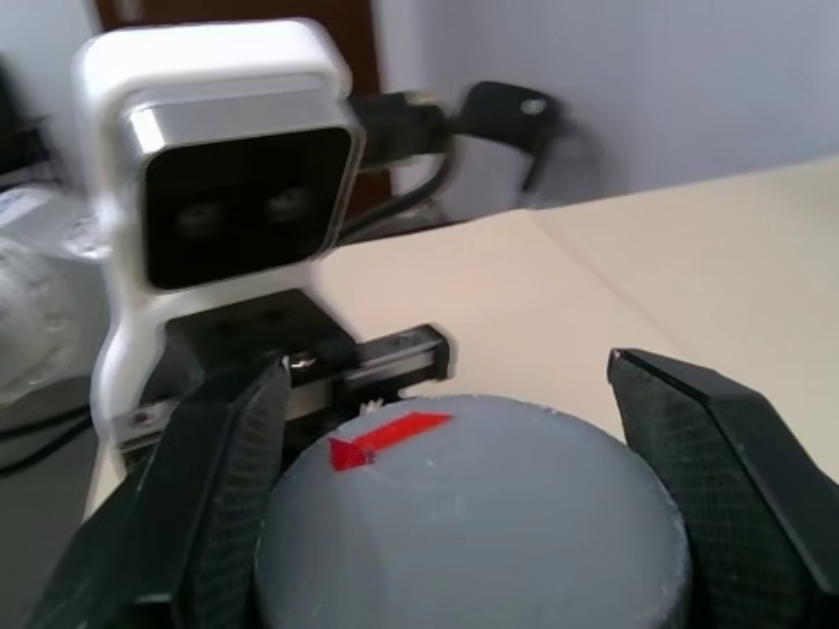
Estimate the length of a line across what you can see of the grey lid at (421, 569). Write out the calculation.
True size ≈ 4.5 cm
Endpoints: (254, 569), (690, 569)
Apparent size = 690 - 254 = 436 px
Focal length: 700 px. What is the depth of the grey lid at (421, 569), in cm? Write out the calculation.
Distance from the camera = focal length * true size / apparent size = 700 * 4.5 / 436 = 7.2 cm
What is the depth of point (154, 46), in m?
0.120
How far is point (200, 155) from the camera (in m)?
0.120
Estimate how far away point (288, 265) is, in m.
0.158
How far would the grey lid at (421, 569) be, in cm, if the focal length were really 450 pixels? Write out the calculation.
Distance from the camera = focal length * true size / apparent size = 450 * 4.5 / 436 = 4.6 cm
